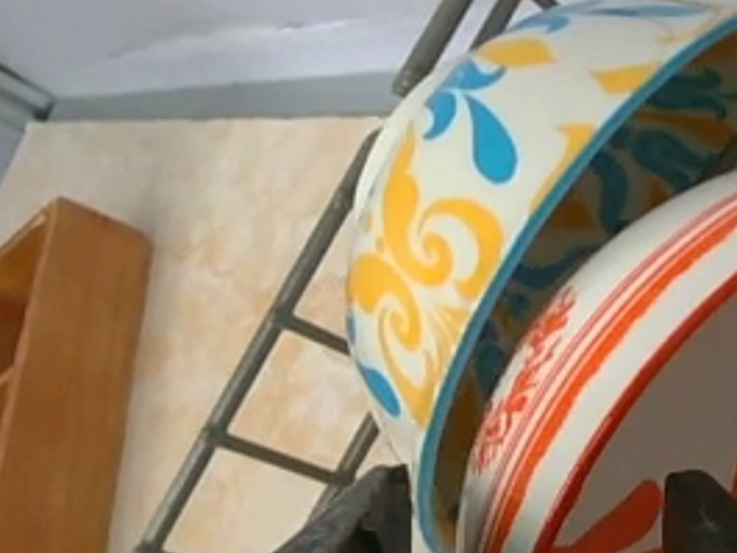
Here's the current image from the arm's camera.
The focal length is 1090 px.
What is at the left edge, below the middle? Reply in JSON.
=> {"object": "brown wooden shelf or box"}
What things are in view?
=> Two patterned bowls, a grey rack, a brown wooden object, a mottled beige surface and dark gripper tips are in view.
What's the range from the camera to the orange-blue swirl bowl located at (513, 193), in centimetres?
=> 15.3 cm
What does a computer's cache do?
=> It keeps frequently used data close at hand so it can be accessed faster.
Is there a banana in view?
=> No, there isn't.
